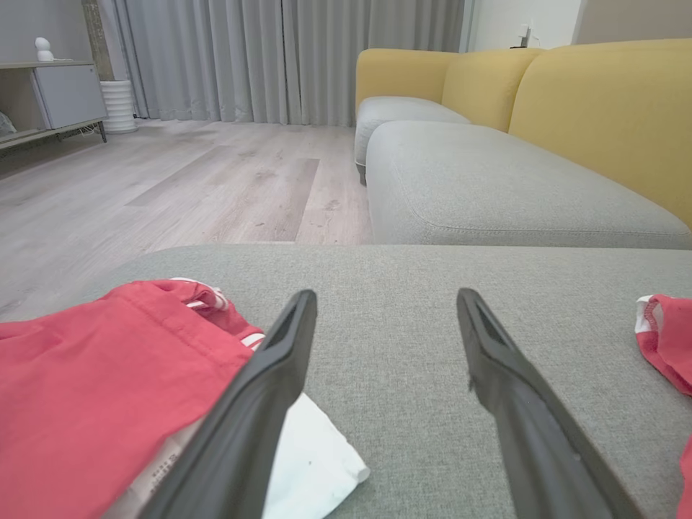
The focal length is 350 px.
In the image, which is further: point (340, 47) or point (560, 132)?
point (340, 47)

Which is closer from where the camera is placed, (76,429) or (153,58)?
(76,429)

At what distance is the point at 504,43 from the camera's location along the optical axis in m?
2.185

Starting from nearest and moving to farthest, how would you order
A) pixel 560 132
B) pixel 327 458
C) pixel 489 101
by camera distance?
pixel 327 458
pixel 560 132
pixel 489 101

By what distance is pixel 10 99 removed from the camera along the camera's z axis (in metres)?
1.990

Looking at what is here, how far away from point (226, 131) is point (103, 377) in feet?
10.254

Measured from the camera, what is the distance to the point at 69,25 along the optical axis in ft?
8.456

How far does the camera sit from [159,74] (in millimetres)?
3305

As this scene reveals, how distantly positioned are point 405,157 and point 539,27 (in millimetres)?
1563

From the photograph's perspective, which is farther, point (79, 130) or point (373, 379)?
point (79, 130)

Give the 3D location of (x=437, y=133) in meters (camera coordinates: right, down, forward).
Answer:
(0.307, -0.423, 1.169)

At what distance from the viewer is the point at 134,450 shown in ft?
0.517

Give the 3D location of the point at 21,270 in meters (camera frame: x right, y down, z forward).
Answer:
(-0.929, 0.033, 1.078)

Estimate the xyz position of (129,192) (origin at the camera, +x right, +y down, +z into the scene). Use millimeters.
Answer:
(-952, -294, 1664)

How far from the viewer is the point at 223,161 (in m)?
2.184

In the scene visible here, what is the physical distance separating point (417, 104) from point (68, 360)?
221.8cm

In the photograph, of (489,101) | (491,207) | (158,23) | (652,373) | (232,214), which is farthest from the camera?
(158,23)

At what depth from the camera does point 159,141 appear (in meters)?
2.604

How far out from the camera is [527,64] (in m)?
1.385

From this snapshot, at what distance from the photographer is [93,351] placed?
20.7 cm

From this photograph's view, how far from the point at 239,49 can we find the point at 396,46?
137.7 cm

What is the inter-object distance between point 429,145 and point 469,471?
3.079 ft

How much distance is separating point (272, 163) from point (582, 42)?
1.674 meters
